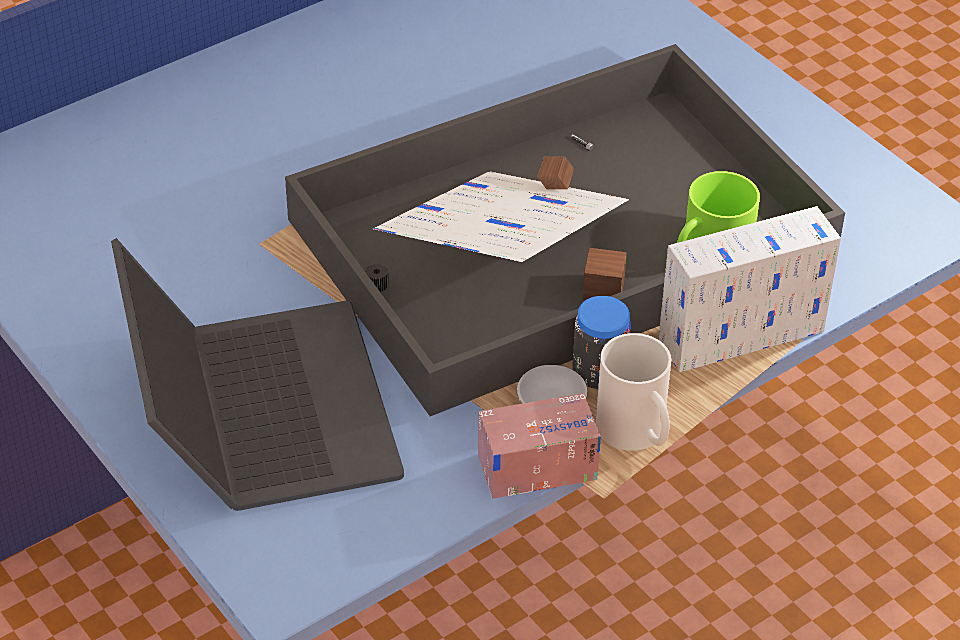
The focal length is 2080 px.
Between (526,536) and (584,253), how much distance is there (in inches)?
34.21

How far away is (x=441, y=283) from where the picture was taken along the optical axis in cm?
265.0

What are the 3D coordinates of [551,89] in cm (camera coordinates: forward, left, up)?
(281.9, -9.7, 31.3)

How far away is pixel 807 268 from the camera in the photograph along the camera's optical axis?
250.2 centimetres

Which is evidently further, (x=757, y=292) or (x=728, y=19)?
(x=728, y=19)

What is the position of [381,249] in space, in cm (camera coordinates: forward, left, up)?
(269.4, 12.8, 9.2)

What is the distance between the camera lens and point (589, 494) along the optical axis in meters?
3.504

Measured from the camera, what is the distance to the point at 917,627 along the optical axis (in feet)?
10.874

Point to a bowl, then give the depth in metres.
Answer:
(549, 383), 2.523 metres

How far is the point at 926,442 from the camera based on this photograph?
3597 millimetres

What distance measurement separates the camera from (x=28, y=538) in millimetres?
3396

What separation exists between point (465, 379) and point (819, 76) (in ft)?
6.764

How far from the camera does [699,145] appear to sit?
9.353 feet

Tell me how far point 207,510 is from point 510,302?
491 millimetres

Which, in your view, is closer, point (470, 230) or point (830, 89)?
point (470, 230)

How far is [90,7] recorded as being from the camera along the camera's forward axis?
2824mm

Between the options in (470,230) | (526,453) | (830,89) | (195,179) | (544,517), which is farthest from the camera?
(830,89)

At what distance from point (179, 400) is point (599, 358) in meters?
0.501

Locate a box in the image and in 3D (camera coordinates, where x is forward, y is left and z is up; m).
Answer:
[538,445], at (2.358, -0.066, -0.143)
